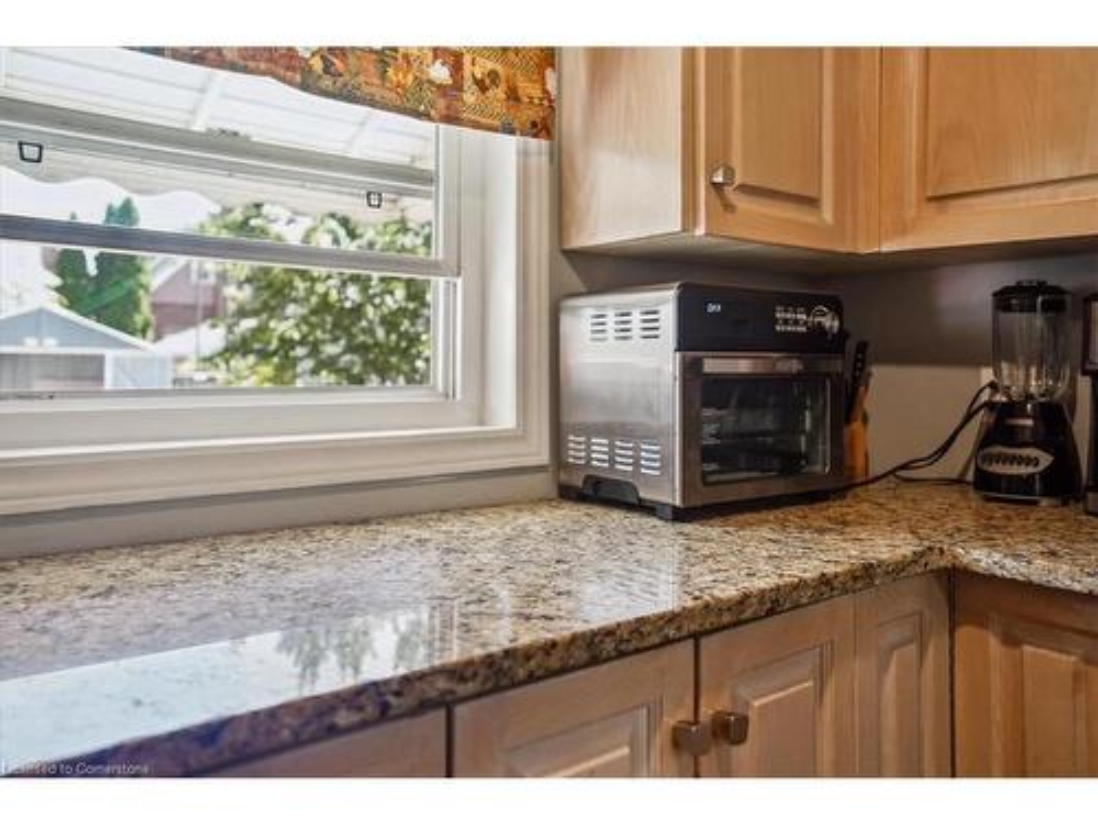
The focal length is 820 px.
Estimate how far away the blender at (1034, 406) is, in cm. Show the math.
Opposite edges: (1027, 281), (1027, 502)
True size ≈ 37.9 cm
Size in pixels = 502 − 281 = 221 px
Depth = focal length × true size ÷ size in pixels = 820 × 37.9 ÷ 221 = 140.6 cm
